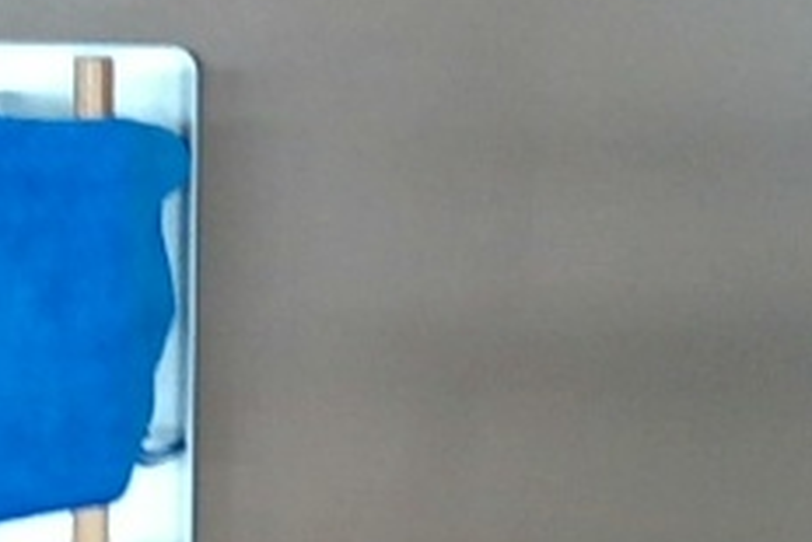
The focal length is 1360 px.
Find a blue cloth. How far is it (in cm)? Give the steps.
Location: (50, 274)
Edges: (51, 507), (59, 122)
Size in the image = sqrt((59 - 51)^2 + (507 - 122)^2) = 385 px
True size: about 14.3 cm
Depth = focal length * true size / size in the image = 1360 * 14.3 / 385 = 50.5 cm
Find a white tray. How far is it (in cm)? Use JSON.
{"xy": [159, 82], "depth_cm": 59.7}
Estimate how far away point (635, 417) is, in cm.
62.0
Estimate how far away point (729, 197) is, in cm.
60.5
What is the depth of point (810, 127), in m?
0.600
